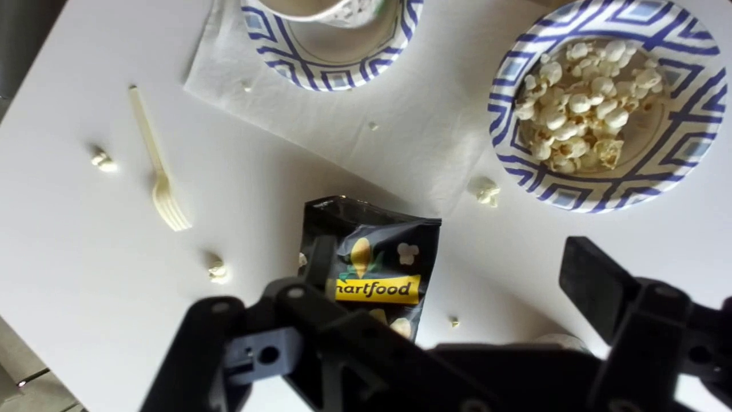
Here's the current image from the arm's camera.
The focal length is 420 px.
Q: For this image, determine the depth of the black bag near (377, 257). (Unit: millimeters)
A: 350 millimeters
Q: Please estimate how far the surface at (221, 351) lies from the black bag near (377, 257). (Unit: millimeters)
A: 261 millimeters
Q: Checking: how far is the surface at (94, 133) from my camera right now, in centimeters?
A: 44.8 centimeters
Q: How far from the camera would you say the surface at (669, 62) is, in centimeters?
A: 29.6 centimeters
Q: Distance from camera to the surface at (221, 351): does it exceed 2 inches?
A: Yes
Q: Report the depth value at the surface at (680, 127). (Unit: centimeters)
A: 29.8 centimeters
